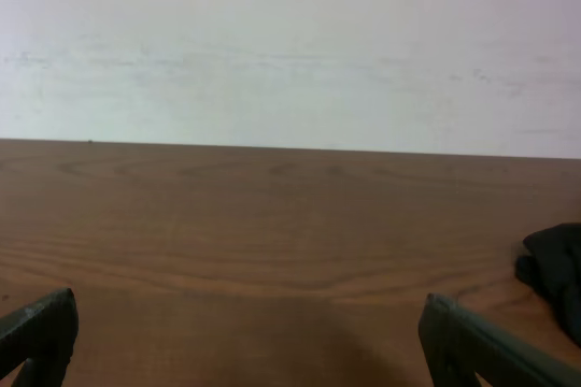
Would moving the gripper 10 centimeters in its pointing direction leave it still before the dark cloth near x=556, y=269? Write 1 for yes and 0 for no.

1

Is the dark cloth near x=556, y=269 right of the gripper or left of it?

right

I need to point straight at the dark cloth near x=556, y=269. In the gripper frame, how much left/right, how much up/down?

right: 27.9 centimeters, then down: 12.3 centimeters

